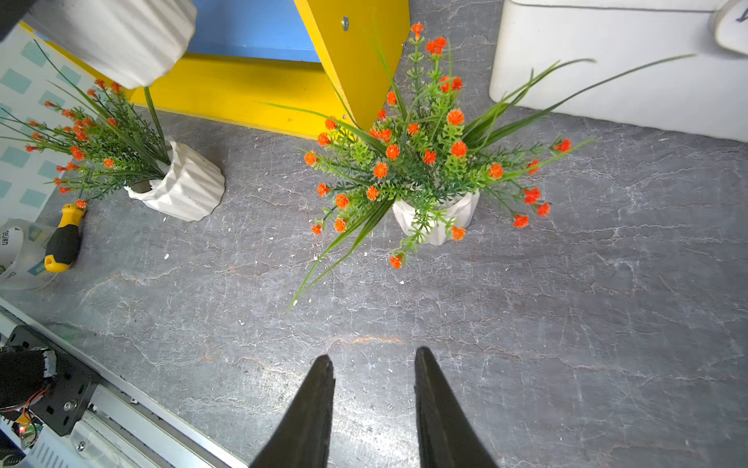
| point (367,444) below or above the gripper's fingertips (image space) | below |
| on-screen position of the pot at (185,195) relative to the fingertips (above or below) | above |
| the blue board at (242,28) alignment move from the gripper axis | 5.1 inches to the left and 5.4 inches up |
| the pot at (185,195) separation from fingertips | 14.1 inches |
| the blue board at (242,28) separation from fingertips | 12.5 inches |
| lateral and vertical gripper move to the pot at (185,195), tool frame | 9.5 inches to the left and 1.3 inches down |
